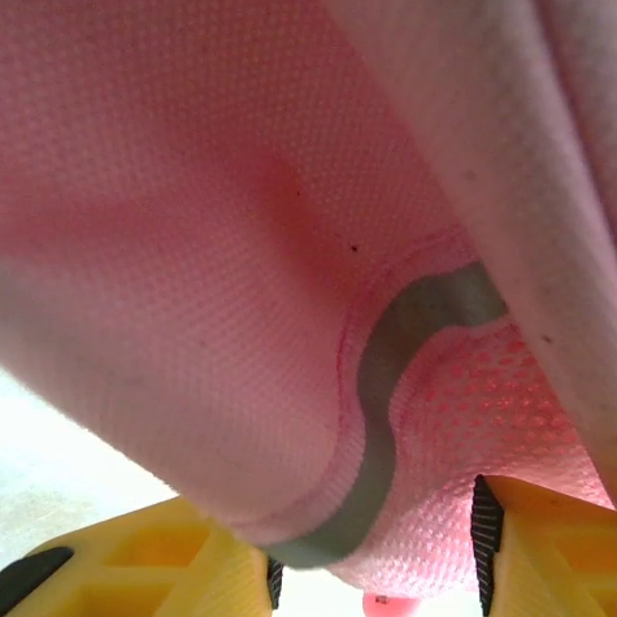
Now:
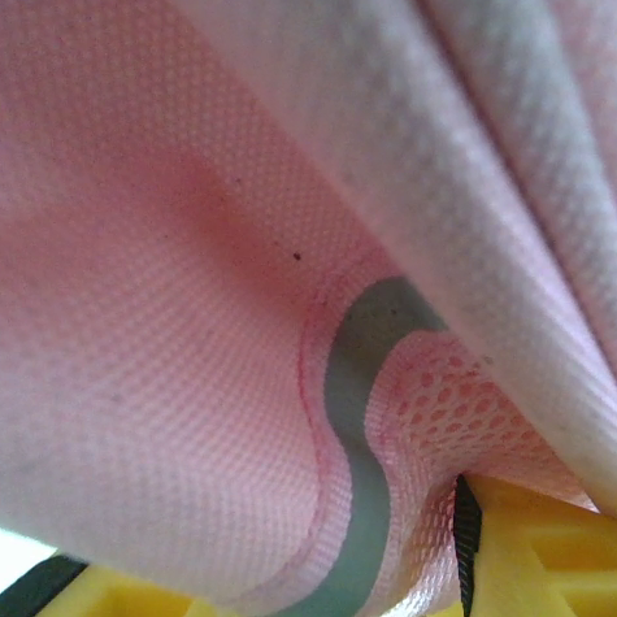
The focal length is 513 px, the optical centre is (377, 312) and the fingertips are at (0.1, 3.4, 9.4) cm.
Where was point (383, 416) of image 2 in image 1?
[409, 398]
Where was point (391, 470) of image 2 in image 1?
[404, 447]
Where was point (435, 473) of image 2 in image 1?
[447, 461]
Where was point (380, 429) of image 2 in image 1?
[403, 409]
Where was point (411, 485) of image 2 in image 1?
[420, 466]
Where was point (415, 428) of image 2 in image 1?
[435, 415]
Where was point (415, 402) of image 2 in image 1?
[440, 391]
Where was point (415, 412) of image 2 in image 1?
[438, 401]
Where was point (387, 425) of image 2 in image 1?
[411, 407]
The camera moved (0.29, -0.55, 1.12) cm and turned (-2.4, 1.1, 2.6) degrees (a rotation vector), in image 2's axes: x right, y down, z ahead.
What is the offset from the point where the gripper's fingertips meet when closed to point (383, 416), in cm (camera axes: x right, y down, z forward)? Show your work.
In image 1: (409, 398)
Lens distortion: small
Corrected for the turn = (409, 398) rotated by (2.4, -1.1, -2.6) degrees = (402, 375)
Shift in y = 375 - 416 = -41 px
Pixels from centre = 375 - 312 = 63 px
Depth = (focal length * move down - pixels from centre * move ahead) / shift = (513 * (-0.55) - 63 * 1.12) / (-41) = (-282.15 - 70.56) / (-41) = -352.71 / (-41) = 8.6 cm
Right of the camera = (x - centre x) * depth / focal length = (383 - 377) * 8.6 / 513 = 0.1 cm
Down from the camera = (y - centre y) * depth / focal length = (416 - 312) * 8.6 / 513 = 1.7 cm
From the fingertips = (right, down, depth) - fingertips = (0.1, 1.7, 8.6) - (0.1, 3.4, 9.4) = (0.0, -1.7, -0.8) cm
Between the fingers? no
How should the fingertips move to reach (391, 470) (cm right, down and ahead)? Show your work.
In image 1: (404, 447)
Lens distortion: small
Corrected for the turn = (404, 447) rotated by (2.4, -1.1, -2.6) degrees = (399, 423)
Shift in y = 423 - 470 = -47 px
Pixels from centre = 423 - 312 = 111 px
Depth = (focal length * move down - pixels from centre * move ahead) / shift = (513 * (-0.55) - 111 * 1.12) / (-47) = (-282.15 - 124.32) / (-47) = -406.47 / (-47) = 8.6 cm
Right of the camera = (x - centre x) * depth / focal length = (391 - 377) * 8.6 / 513 = 0.2 cm
Down from the camera = (y - centre y) * depth / focal length = (470 - 312) * 8.6 / 513 = 2.6 cm
From the fingertips = (right, down, depth) - fingertips = (0.2, 2.6, 8.6) - (0.1, 3.4, 9.4) = (0.1, -0.8, -0.8) cm
Between the fingers? yes
